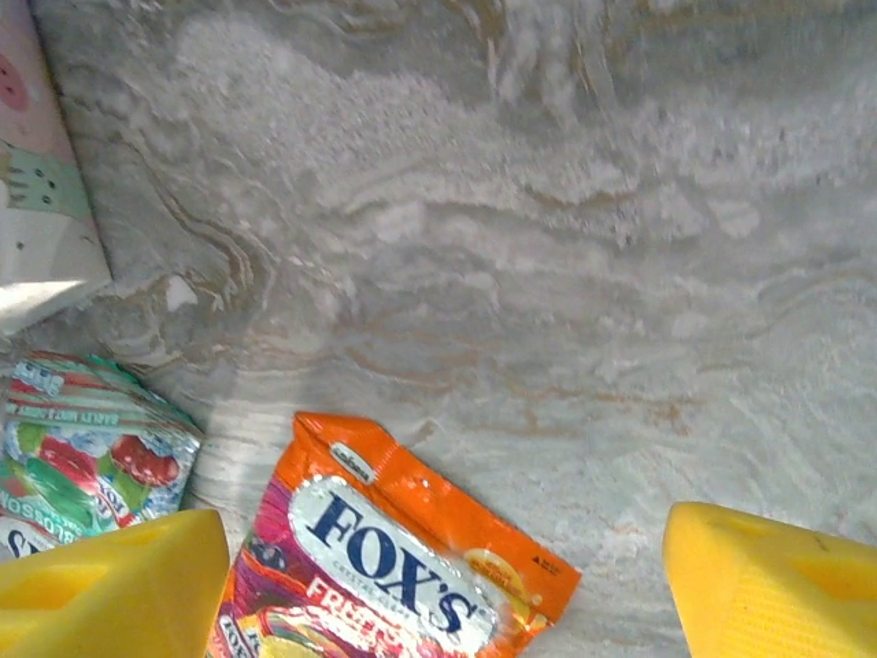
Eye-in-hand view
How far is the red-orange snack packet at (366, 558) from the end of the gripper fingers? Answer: Close to 0.139 m.
